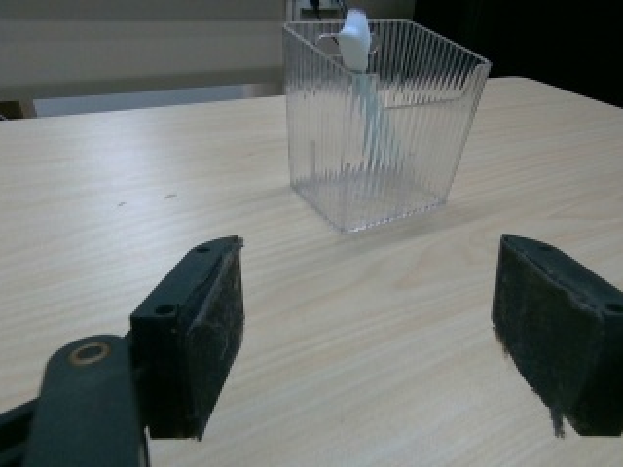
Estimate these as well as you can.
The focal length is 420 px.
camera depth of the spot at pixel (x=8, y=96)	132.8 centimetres
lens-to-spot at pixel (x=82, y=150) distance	37.2 centimetres
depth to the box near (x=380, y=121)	24.3 centimetres
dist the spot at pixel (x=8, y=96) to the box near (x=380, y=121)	148.7 centimetres
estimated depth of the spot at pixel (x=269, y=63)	161.7 centimetres
